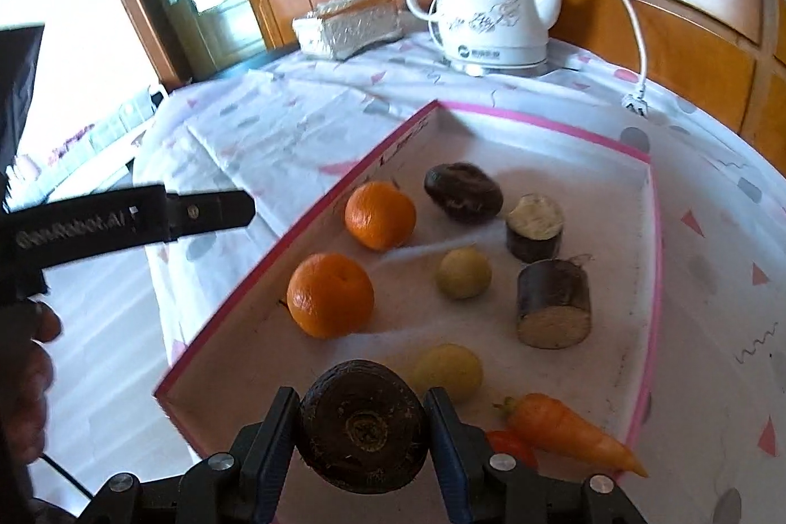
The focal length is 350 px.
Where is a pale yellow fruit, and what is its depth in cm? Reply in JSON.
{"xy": [448, 371], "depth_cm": 13.1}
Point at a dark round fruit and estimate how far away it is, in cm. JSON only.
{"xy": [364, 427], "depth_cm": 10.0}
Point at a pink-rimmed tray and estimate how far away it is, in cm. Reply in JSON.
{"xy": [656, 270], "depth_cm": 12.6}
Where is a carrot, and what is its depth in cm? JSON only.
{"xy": [565, 430], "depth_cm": 10.3}
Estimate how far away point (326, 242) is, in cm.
21.0
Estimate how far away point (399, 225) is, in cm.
17.9
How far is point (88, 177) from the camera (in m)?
1.543
